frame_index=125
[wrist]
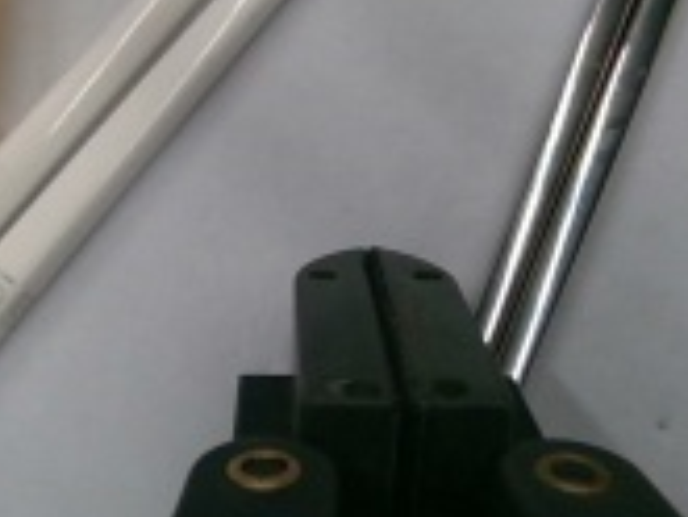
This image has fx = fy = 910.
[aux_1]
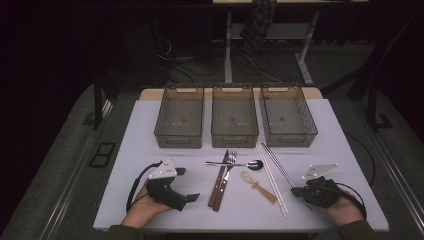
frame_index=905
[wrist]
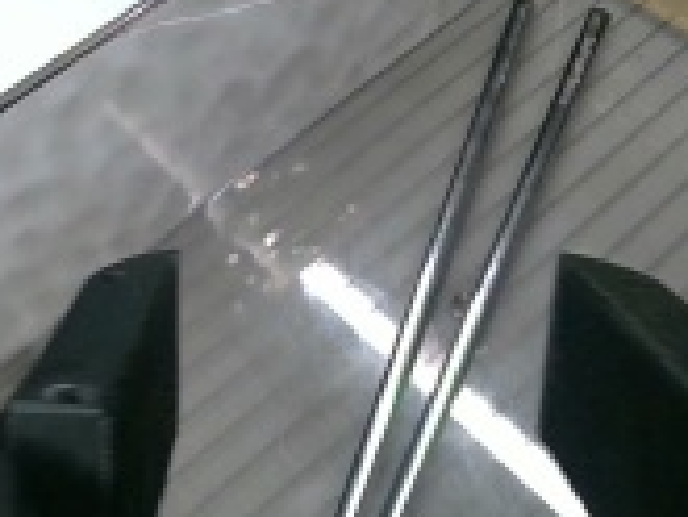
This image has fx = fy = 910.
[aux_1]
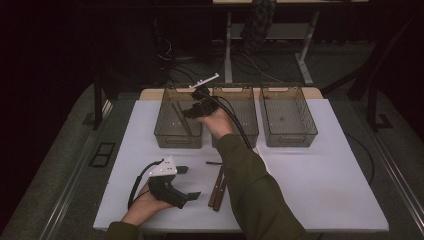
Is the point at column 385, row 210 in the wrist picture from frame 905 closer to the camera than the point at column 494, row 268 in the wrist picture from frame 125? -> No
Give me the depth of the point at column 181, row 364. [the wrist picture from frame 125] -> Approximately 0.110 metres
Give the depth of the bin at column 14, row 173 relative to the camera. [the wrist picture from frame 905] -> Approximately 0.203 metres
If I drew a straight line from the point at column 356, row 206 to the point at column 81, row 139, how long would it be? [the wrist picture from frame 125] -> Approximately 0.038 metres
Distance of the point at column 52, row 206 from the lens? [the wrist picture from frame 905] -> Approximately 0.217 metres
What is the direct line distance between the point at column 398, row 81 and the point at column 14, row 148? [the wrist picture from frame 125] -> Approximately 0.052 metres
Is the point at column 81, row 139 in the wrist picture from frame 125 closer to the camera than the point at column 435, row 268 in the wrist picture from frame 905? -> Yes
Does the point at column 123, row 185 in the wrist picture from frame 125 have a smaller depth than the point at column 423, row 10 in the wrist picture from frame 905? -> Yes
